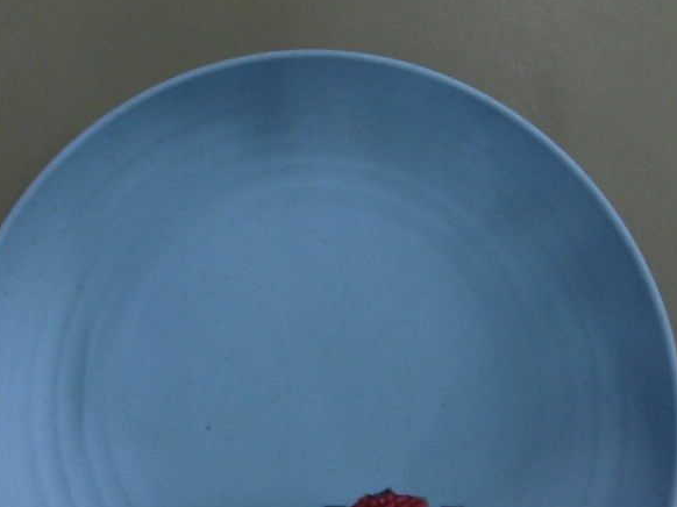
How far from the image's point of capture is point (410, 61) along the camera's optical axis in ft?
0.653

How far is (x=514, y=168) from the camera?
0.581 ft

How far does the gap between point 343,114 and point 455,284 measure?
0.230ft

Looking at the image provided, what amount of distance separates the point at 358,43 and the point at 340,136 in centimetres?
4.2

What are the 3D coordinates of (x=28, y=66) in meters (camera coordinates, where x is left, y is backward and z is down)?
(0.121, -0.211, -0.073)

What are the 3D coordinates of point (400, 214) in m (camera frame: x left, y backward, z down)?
(-0.022, -0.190, -0.014)

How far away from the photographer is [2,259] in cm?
17.4

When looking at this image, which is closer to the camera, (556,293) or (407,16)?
(556,293)

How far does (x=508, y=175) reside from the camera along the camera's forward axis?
17.8cm

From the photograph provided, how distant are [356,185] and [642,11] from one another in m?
0.125

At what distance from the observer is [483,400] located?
0.182 metres

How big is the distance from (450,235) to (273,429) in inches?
3.57

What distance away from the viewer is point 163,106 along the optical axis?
0.177 m

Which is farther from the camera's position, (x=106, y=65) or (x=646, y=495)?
(x=106, y=65)

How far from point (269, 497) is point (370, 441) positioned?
0.039 metres

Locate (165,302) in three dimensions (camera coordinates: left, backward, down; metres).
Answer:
(0.061, -0.192, 0.018)

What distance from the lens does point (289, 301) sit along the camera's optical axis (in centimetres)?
19.0

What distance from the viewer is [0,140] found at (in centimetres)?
20.8

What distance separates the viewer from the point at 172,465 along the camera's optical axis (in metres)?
0.187

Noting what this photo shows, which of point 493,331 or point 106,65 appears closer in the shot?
point 493,331

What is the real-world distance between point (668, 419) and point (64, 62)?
0.249 m
